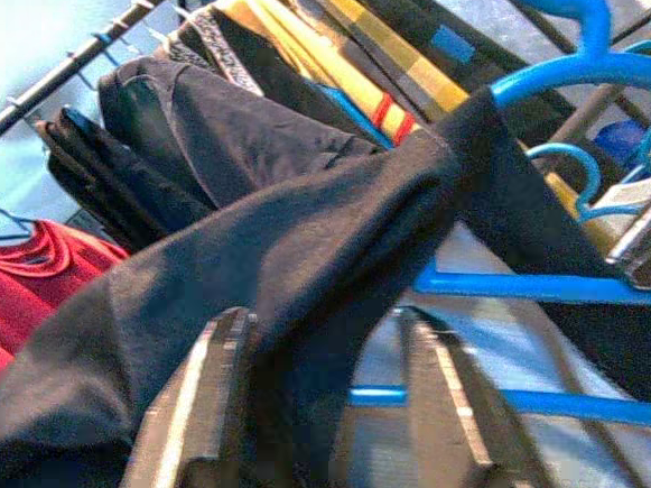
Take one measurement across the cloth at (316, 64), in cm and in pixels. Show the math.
Actual size ≈ 3.8 cm
Edges: (306, 77), (331, 45)
Apparent size = √((331 - 306)² + (77 - 45)²) = 41 px
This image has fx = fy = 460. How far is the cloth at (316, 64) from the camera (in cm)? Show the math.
Depth = focal length · actual size / apparent size = 460 · 3.8 / 41 = 42.6 cm
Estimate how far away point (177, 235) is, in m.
0.126
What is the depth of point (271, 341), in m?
0.103
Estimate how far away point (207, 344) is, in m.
0.087
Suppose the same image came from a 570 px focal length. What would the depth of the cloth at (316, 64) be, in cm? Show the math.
Depth = focal length · actual size / apparent size = 570 · 3.8 / 41 = 52.8 cm
